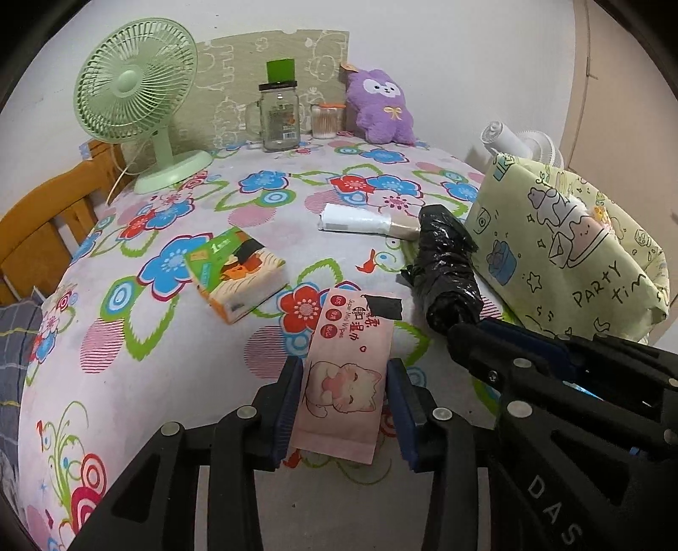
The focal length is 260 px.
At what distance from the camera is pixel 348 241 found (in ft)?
0.76

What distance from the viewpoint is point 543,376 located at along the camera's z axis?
6.5 centimetres

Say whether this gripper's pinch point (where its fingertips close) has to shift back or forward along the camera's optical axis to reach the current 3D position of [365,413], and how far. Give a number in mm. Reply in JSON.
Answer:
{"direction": "back", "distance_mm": 23}

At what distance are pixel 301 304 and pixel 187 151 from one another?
565 millimetres

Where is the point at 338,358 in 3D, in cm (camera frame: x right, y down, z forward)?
(-0.2, 3.0, 12.4)

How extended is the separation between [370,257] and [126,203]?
0.45 m

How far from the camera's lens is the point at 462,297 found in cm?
14.7

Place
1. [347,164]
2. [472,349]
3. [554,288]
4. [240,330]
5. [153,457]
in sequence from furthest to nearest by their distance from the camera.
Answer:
[347,164]
[240,330]
[554,288]
[472,349]
[153,457]

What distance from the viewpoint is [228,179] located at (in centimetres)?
34.5

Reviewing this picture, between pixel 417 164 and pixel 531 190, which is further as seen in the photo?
pixel 417 164

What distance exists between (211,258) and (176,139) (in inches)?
20.03

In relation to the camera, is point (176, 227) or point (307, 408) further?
point (176, 227)

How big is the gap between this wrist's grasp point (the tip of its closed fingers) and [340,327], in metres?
0.02

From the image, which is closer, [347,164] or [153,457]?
[153,457]

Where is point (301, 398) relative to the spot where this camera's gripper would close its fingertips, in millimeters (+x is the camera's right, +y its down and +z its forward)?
(-18, 12, -18)

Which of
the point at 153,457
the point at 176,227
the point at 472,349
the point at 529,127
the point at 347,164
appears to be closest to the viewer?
the point at 153,457

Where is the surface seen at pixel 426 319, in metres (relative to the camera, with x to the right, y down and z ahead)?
(0.053, 0.015, 0.156)

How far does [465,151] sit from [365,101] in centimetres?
47.5

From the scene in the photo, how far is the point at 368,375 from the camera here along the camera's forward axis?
0.12m

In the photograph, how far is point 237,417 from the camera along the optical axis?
0.239ft

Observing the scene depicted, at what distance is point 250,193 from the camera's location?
0.30 meters

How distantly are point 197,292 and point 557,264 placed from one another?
0.831 ft

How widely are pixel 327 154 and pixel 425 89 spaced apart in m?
0.44

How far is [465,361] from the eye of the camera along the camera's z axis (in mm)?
107

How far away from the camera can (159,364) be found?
140mm

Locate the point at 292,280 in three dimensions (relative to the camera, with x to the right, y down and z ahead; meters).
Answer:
(-0.038, -0.012, 0.196)

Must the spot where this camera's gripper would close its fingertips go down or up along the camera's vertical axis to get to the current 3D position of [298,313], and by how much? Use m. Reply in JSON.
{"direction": "up", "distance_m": 0.023}
